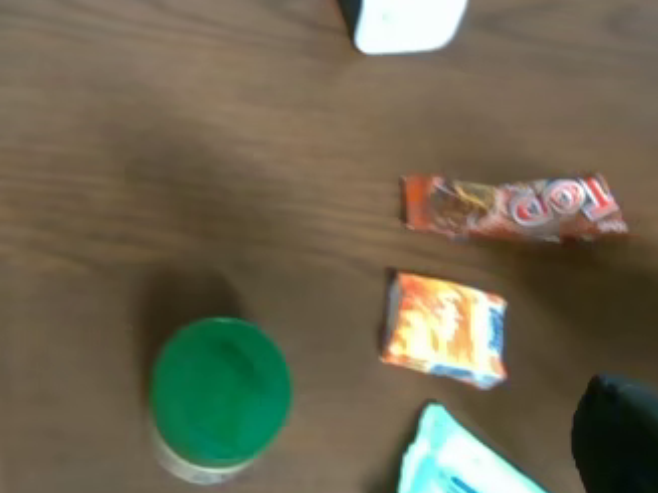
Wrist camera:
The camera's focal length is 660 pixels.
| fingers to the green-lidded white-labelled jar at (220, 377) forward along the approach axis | 16.1 cm |
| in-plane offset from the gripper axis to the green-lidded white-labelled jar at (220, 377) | left 1.7 cm, down 14.4 cm |
